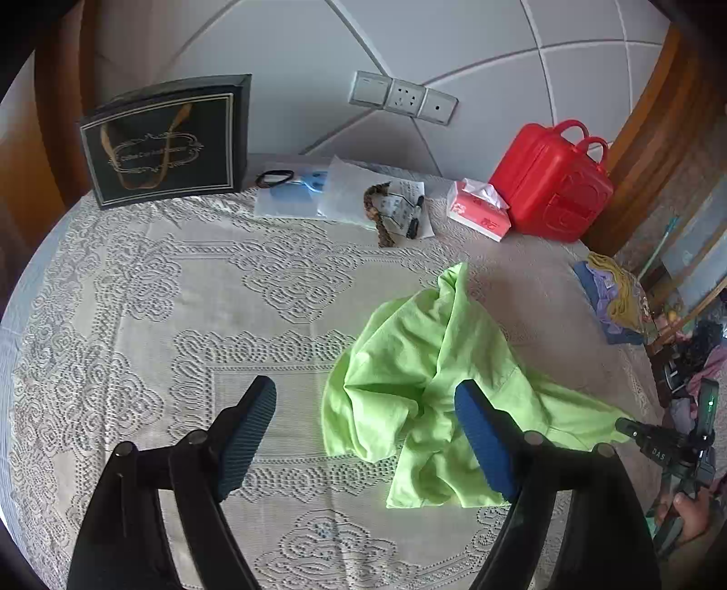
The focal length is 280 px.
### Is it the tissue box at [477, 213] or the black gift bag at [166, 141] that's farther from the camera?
the tissue box

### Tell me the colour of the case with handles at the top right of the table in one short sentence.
The case is red.

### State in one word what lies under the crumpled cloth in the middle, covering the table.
Tablecloth

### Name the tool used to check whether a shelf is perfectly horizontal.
a spirit level

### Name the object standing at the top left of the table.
a black gift bag

